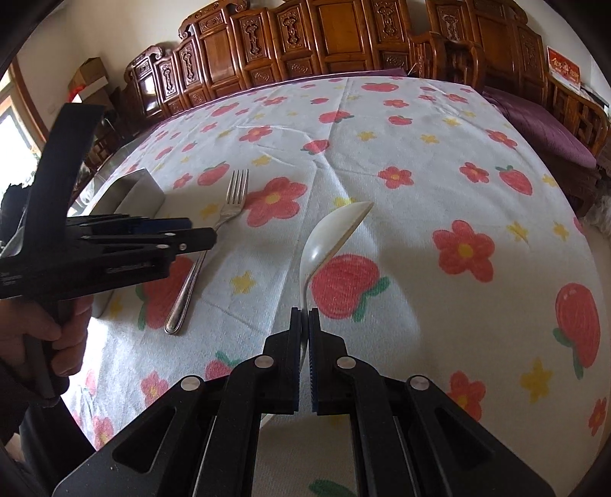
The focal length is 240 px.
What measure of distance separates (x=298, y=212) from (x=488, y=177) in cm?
20.8

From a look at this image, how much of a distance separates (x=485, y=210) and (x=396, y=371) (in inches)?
6.29

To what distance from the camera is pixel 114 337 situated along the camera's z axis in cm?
17.5

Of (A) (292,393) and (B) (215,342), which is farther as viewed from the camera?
(B) (215,342)

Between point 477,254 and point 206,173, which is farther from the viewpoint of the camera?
point 206,173

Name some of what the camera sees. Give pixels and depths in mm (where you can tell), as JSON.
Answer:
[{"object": "white plastic spoon", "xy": [332, 233], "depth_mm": 127}, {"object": "purple-cushioned bench", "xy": [542, 126]}]

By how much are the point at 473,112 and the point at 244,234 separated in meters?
0.42

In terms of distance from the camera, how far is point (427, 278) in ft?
0.48

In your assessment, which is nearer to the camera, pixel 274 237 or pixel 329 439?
pixel 329 439

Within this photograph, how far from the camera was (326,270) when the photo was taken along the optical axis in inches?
6.58

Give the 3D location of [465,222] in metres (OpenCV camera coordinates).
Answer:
(0.135, -0.030, 0.161)

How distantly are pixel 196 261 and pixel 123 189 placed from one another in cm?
25.2

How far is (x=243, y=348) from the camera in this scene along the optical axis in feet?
0.48

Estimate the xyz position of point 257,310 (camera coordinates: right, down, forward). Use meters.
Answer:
(-0.033, 0.037, 0.161)

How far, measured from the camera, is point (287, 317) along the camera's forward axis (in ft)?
0.50

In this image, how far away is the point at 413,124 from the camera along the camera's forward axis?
0.26 metres

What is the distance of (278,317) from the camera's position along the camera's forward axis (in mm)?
155

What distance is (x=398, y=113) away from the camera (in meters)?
0.29
